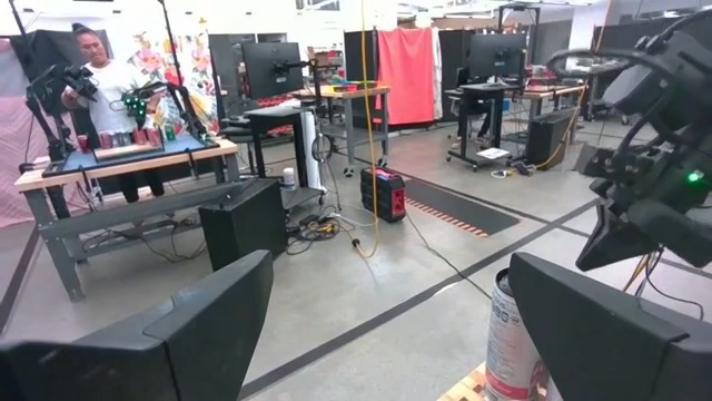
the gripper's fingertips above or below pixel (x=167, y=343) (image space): above
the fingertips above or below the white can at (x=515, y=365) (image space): above
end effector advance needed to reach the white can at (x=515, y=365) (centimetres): 18
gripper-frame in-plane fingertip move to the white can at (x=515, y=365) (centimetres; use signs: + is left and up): (-14, -21)
